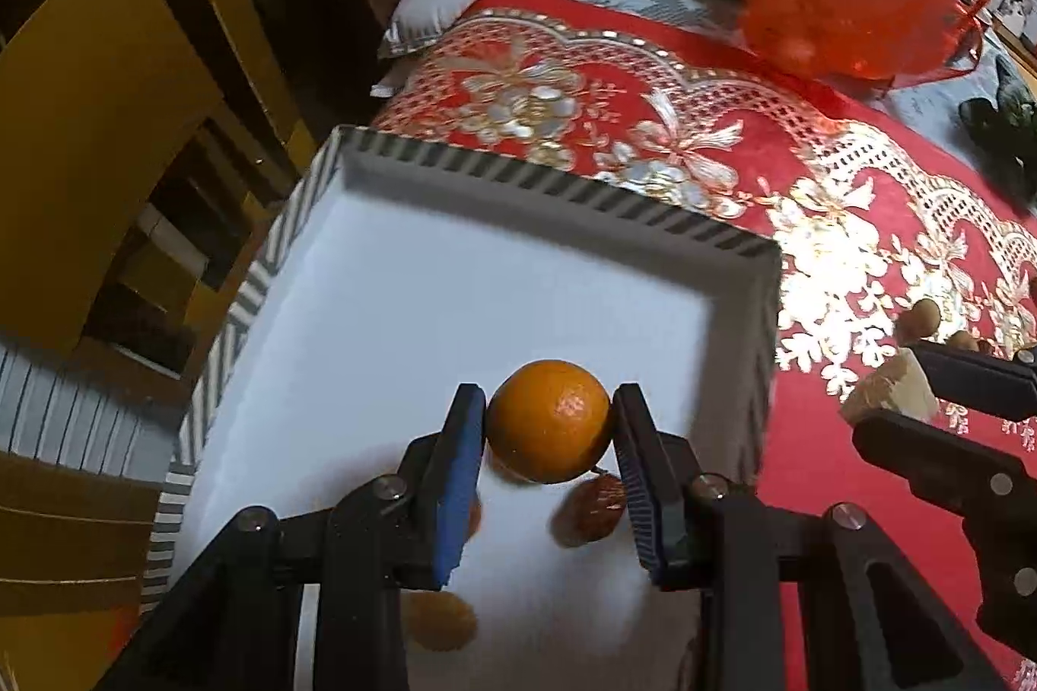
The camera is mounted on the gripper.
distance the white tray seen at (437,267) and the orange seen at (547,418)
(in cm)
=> roughly 12.8 centimetres
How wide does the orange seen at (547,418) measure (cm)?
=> Around 2.9 centimetres, I'd say.
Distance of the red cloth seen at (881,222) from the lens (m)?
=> 0.252 metres.
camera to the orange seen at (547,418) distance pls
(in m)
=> Maybe 0.105 metres.
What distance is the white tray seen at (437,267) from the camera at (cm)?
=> Maybe 21.6 centimetres.
